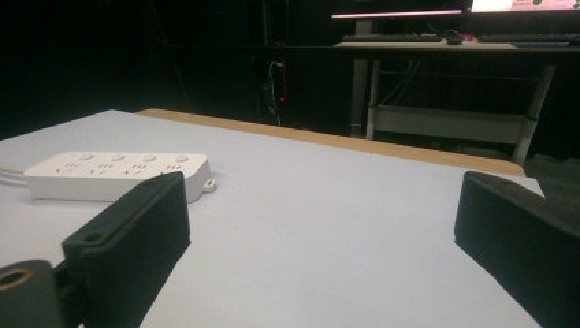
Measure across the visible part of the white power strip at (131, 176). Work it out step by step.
True span ≈ 20.8 cm
Edge pixels: (23, 176), (212, 176)
Apparent span = 212 − 23 = 189 px
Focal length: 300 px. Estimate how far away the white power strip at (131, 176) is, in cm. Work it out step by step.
Depth = focal length × true span / apparent span = 300 × 20.8 / 189 = 33.0 cm
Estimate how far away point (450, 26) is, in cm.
152.6
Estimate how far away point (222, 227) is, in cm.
28.9
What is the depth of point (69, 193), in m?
0.33
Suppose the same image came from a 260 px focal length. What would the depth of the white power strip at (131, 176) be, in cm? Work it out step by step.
Depth = focal length × true span / apparent span = 260 × 20.8 / 189 = 28.6 cm
